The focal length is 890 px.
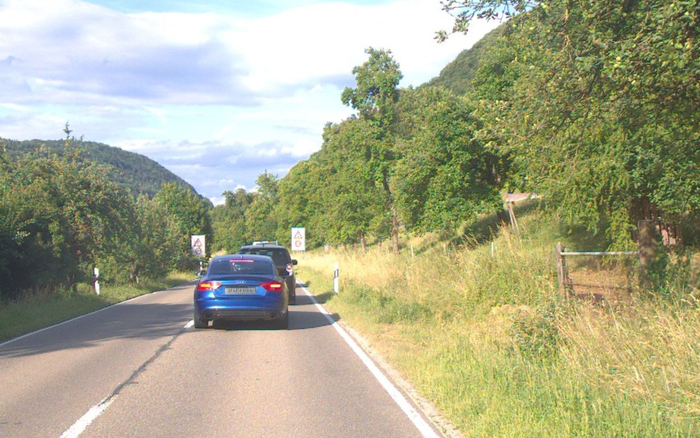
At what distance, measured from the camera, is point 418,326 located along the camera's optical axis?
16705mm

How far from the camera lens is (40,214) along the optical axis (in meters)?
30.6

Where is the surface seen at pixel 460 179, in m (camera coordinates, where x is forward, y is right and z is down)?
(36.46, 4.49, -1.53)

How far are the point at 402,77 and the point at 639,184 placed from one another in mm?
22238

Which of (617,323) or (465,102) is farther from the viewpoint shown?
(465,102)

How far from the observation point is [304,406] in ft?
28.5

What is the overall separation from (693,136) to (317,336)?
7.54m

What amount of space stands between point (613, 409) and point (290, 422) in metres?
2.72

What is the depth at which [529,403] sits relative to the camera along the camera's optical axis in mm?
7793

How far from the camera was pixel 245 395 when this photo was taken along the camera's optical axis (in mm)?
9159

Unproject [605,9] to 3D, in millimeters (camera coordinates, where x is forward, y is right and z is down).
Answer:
(7998, 2240, -1750)

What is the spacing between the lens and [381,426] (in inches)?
306

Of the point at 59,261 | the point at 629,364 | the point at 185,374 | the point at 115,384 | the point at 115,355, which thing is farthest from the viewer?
the point at 59,261

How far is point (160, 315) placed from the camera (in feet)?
67.4

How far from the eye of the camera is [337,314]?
69.0ft

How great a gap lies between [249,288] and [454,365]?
6.47m

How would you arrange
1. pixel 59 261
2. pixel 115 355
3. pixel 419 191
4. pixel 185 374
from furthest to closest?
1. pixel 419 191
2. pixel 59 261
3. pixel 115 355
4. pixel 185 374

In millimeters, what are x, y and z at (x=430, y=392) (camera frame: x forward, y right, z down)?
(9456, 851, 1755)

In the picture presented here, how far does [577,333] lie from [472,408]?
7.77ft

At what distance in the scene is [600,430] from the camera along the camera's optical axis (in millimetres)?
6486

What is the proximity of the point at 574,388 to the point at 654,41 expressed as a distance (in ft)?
9.59

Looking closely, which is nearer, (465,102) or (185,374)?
(185,374)

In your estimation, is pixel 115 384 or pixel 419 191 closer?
pixel 115 384
